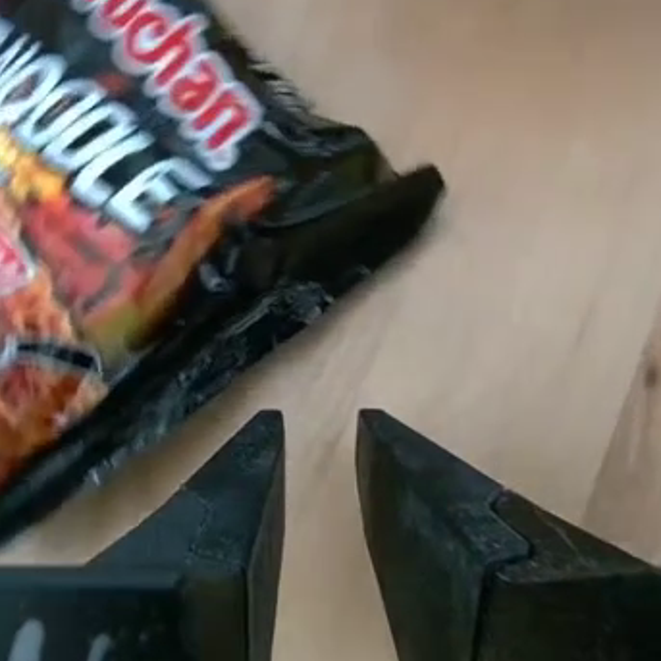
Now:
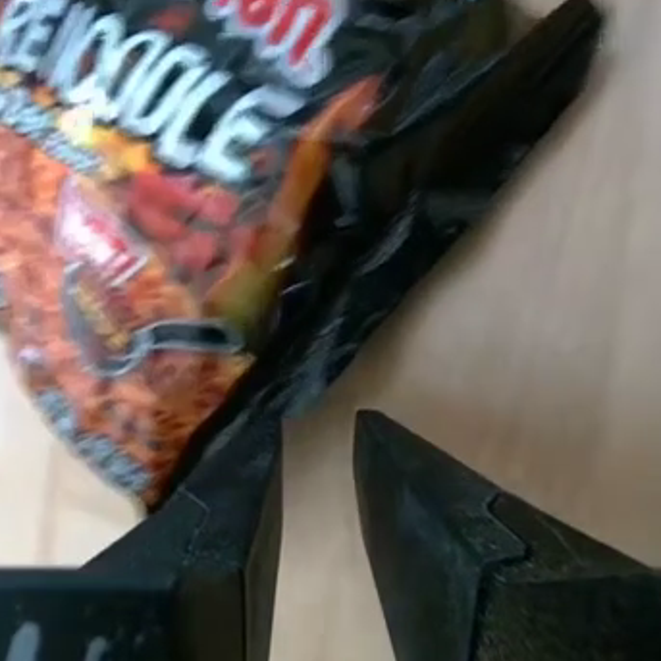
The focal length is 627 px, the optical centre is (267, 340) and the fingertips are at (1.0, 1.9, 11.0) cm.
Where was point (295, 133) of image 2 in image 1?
[198, 204]
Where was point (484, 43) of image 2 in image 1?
[359, 178]
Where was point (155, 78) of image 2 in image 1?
[84, 124]
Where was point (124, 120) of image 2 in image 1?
[46, 151]
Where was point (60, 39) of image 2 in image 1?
out of view
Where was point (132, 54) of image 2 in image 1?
[67, 99]
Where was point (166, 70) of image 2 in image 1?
[97, 121]
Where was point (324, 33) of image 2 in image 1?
[239, 134]
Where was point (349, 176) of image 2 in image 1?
[234, 251]
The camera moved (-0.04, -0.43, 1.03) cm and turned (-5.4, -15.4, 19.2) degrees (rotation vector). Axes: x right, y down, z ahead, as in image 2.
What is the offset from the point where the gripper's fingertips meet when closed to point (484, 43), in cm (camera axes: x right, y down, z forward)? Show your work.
In image 1: (359, 178)
Lens distortion: small, but the shift is too small to rely on once the turn is undone
Depth by eye: about 9.3 cm
Right of the camera = (x - centre x) * depth / focal length = (484 - 267) * 9.3 / 627 = 3.2 cm
Down from the camera = (y - centre y) * depth / focal length = (43 - 340) * 9.3 / 627 = -4.4 cm
Offset = (right, down, depth) - fingertips = (3.2, -4.4, 9.3) - (1.0, 1.9, 11.0) = (2.2, -6.3, -1.7) cm
Would closing now pinch that exact spot? no
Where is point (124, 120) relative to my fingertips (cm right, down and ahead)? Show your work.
In image 1: (46, 151)
Lens distortion: too large to triangulate
Depth by eye: about 11.2 cm
Right of the camera = (x - centre x) * depth / focal length = (124 - 267) * 11.2 / 627 = -2.6 cm
Down from the camera = (y - centre y) * depth / focal length = (120 - 340) * 11.2 / 627 = -3.9 cm
Offset = (right, down, depth) - fingertips = (-2.6, -3.9, 11.2) - (1.0, 1.9, 11.0) = (-3.6, -5.8, 0.2) cm
Would closing now pinch that exact spot? no
